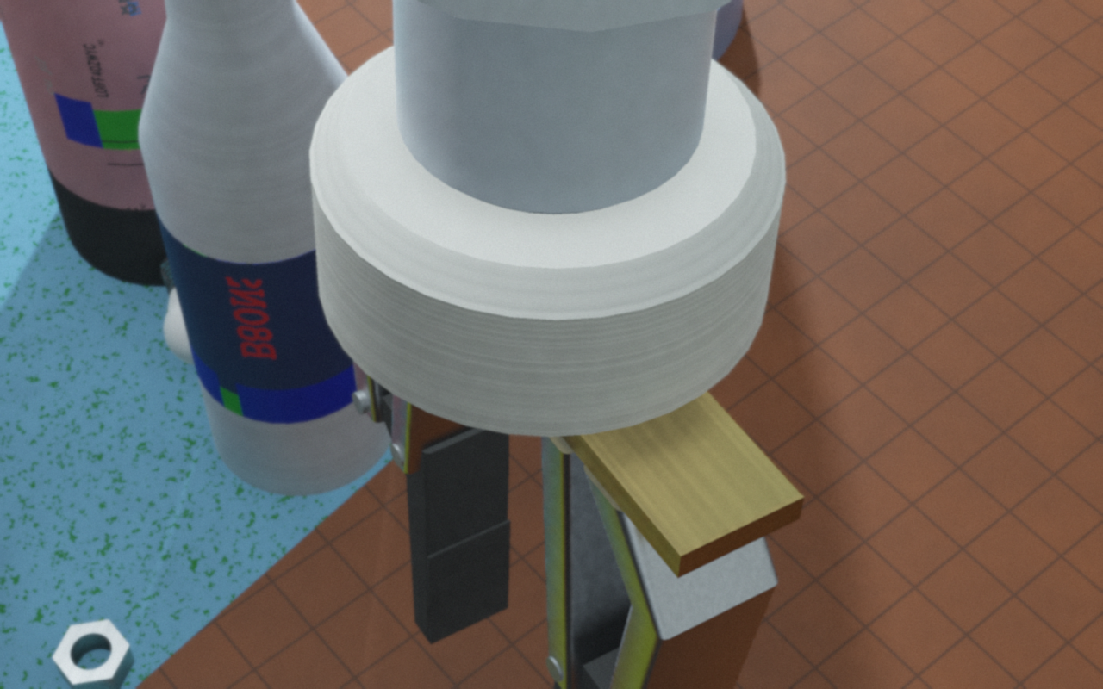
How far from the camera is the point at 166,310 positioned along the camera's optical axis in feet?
2.143

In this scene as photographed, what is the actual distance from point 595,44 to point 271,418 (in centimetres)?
34.9

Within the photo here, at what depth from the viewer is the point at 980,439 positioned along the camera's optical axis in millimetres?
621

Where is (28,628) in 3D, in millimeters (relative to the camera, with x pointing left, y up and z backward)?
(157, -85, -580)

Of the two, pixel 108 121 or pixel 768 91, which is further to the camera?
pixel 768 91

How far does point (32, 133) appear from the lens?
0.703 meters

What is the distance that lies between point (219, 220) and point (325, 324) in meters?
0.055

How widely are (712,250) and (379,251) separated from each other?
0.150ft

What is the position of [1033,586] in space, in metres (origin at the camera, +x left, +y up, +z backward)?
(-0.147, -0.074, -0.588)

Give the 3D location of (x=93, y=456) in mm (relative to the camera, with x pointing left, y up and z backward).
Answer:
(146, -36, -617)

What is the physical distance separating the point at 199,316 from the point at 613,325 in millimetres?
305

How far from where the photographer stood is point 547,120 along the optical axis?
9.85 inches

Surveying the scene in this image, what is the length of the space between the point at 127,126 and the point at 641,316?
0.370m

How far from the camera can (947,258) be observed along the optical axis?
26.24 inches

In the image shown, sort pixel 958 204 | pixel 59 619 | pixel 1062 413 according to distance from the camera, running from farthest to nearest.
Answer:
1. pixel 958 204
2. pixel 1062 413
3. pixel 59 619

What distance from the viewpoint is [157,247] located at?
643mm

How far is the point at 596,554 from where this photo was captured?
0.305 metres

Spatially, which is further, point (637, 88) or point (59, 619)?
point (59, 619)

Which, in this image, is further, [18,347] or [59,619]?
[18,347]

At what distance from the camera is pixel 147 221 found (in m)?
0.632

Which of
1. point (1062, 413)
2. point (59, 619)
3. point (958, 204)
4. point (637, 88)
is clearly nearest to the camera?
point (637, 88)

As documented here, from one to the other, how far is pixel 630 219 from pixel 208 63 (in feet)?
0.779

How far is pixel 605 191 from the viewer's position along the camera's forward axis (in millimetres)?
260
